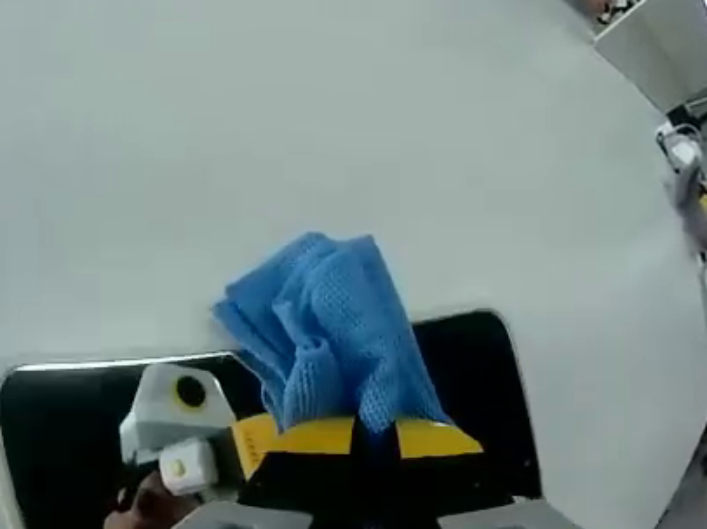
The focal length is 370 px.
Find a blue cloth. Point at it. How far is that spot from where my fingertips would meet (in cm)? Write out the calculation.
Where the fingertips would meet: pixel (360, 409), depth ≈ 12.4 cm
Blue cloth: pixel (326, 329), depth ≈ 12.1 cm
Ahead = object depth − fingertip depth = 12.1 − 12.4 = -0.3 cm
Right of the fingertips ≈ -1.1 cm
Down from the fingertips ≈ -2.9 cm
Straight-line distance = √(ahead² + right² + down²) = √((-0.3)² + (-1.1)² + (-2.9)²) = 3.1 cm
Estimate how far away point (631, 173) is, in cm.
42.3
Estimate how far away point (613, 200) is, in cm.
34.0
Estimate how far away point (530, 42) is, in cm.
41.1
